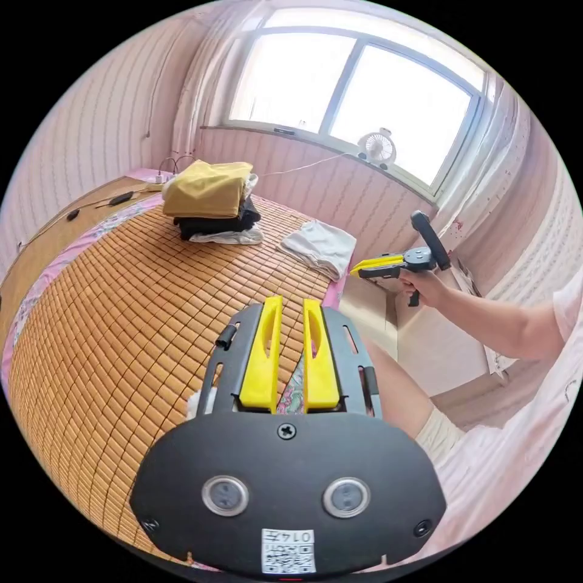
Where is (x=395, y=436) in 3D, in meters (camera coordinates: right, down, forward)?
(0.035, 0.048, 0.041)

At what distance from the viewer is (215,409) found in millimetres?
53

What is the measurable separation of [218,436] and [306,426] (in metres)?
0.029

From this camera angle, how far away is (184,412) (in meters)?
0.209

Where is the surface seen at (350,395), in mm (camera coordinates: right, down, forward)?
(23, 40, 61)

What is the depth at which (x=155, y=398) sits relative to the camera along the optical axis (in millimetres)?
203

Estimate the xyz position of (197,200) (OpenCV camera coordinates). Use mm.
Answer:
(-276, -279, 399)

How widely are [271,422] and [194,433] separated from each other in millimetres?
27

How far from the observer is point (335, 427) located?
0.046m

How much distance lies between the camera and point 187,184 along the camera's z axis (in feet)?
1.253

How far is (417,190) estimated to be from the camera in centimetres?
91.5

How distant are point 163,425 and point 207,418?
0.283 meters

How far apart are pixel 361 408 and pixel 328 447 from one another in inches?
0.88

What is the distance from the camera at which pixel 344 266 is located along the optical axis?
57.1 cm

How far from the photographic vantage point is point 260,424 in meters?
0.046

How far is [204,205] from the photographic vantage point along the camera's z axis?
0.410m
